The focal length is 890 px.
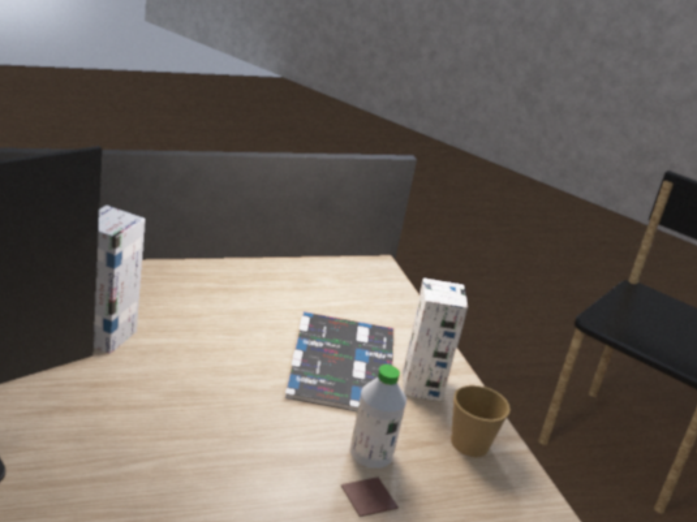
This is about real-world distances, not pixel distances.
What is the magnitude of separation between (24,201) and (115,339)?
0.416 m

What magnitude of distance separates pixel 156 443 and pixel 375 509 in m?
0.324

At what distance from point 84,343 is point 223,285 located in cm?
46.2

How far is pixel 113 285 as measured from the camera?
4.505 ft

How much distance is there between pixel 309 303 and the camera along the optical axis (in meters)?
1.675

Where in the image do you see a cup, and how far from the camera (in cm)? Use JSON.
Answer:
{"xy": [470, 428], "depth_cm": 134.3}

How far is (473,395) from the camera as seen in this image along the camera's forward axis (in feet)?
4.599

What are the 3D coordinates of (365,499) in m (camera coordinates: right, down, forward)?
(0.022, 0.329, 1.253)

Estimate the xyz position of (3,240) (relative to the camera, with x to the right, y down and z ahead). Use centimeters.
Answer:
(-42.9, -2.5, 107.8)

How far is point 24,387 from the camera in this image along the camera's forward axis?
4.362 ft

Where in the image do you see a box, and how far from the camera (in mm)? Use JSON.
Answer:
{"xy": [117, 277], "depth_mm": 1377}

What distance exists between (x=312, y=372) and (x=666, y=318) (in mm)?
1672

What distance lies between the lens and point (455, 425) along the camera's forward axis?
1.366 meters

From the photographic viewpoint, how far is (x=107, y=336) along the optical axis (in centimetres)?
142.2

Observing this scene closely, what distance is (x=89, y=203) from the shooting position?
1138mm

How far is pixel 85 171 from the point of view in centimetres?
111.0
